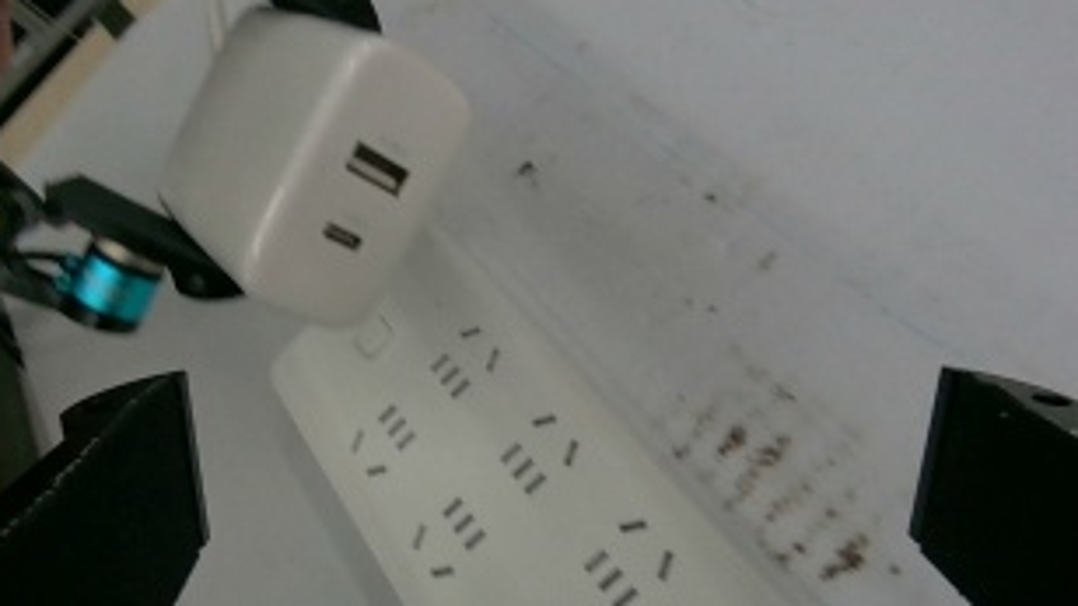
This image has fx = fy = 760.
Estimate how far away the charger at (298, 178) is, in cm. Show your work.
Actual span ≈ 4.6 cm
Endpoints: (242, 288), (374, 33)
Span in pixels = √((374 − 242)² + (288 − 33)²) = 287 px
Distance from the camera = focal length × actual span ÷ span in pixels = 760 × 4.6 ÷ 287 = 12.2 cm
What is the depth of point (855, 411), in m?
0.222
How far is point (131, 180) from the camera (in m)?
0.423
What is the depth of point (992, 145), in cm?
22.9
